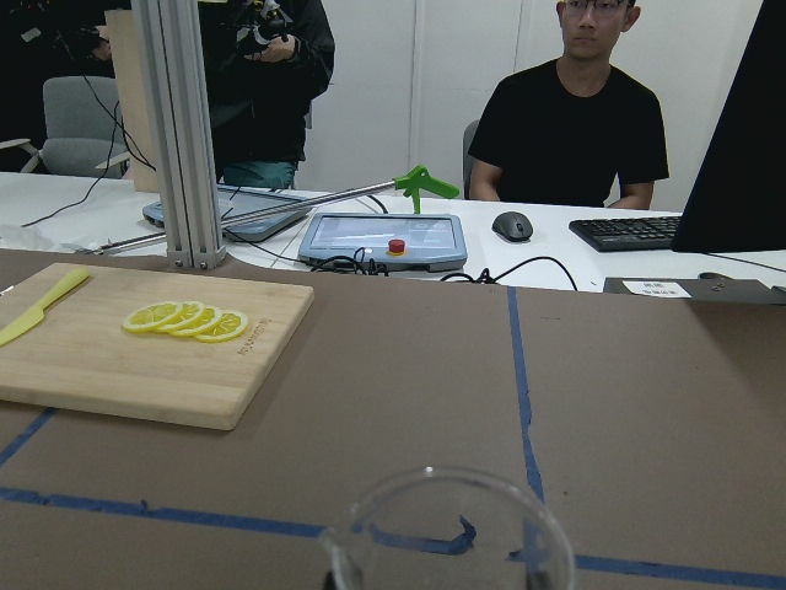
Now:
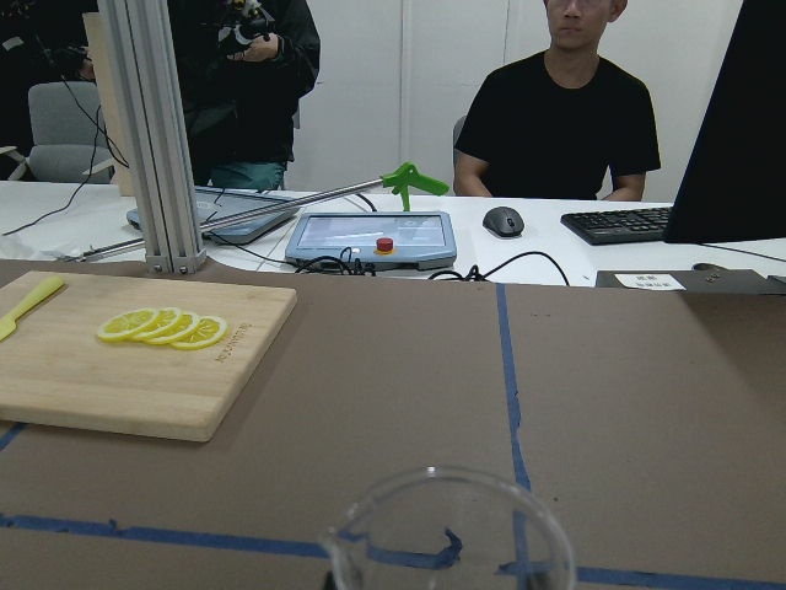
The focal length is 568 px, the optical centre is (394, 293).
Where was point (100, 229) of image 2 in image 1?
[116, 223]
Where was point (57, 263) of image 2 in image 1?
[77, 256]
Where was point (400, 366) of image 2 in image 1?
[415, 364]
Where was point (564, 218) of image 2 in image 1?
[572, 224]
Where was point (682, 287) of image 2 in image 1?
[688, 295]
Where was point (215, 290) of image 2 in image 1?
[235, 286]
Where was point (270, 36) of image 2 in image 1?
[288, 37]
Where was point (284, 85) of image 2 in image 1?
[298, 85]
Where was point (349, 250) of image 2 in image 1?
[362, 250]
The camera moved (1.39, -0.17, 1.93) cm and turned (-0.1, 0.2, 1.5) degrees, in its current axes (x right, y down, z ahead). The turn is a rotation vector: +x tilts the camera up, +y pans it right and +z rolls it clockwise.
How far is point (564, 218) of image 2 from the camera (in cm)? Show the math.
Match in image 1: (572, 224)
Lens distortion: small
With the camera's turn undone = (572, 224) rotated by (0.1, -0.2, -1.5) degrees = (568, 218)
Parallax in x = 568 - 564 = 4 px, too small to triangulate
Depth by eye ≈ 119.0 cm
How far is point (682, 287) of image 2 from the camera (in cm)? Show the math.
Match in image 1: (688, 295)
Lens distortion: small
With the camera's turn undone = (688, 295) rotated by (0.1, -0.2, -1.5) degrees = (685, 286)
Parallax in x = 685 - 682 = 3 px, too small to triangulate
Depth by eye ≈ 76.1 cm
